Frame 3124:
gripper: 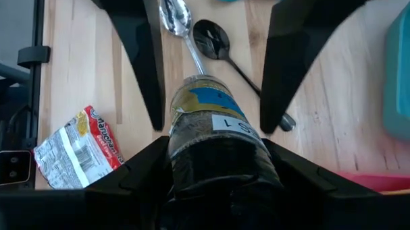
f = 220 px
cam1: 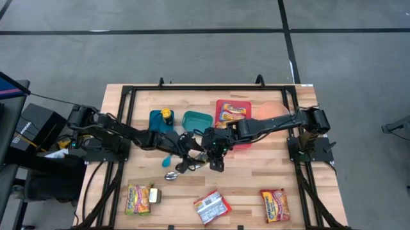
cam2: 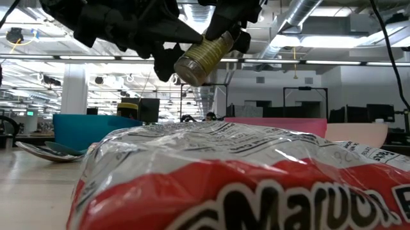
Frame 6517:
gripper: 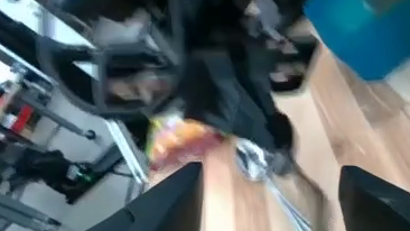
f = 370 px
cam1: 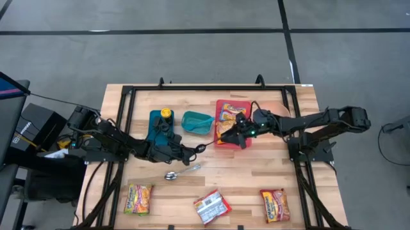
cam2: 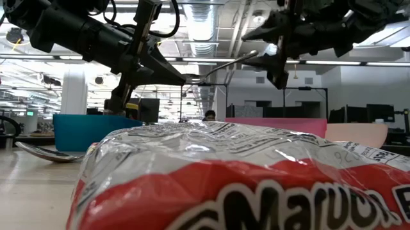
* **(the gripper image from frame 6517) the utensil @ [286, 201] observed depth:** 36.6 centimetres
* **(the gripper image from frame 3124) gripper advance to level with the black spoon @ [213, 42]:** 18.3 centimetres
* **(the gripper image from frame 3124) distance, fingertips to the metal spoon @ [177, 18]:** 22.4 centimetres
